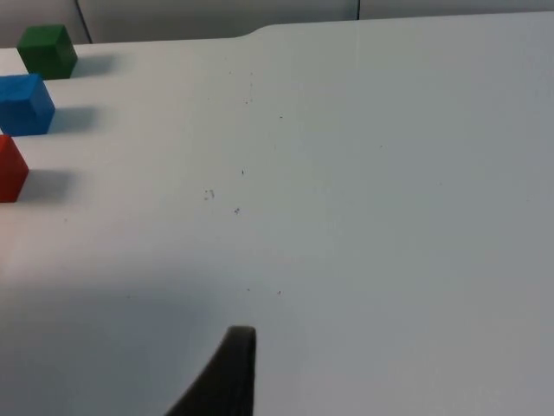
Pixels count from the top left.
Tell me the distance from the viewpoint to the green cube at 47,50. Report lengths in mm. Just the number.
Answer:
662
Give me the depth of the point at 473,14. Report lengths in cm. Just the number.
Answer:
73.5
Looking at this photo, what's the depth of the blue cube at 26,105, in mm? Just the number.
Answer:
588
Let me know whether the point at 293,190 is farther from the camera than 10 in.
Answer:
yes
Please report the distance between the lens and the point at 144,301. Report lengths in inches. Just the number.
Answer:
18.1
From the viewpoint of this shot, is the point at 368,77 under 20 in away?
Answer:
no
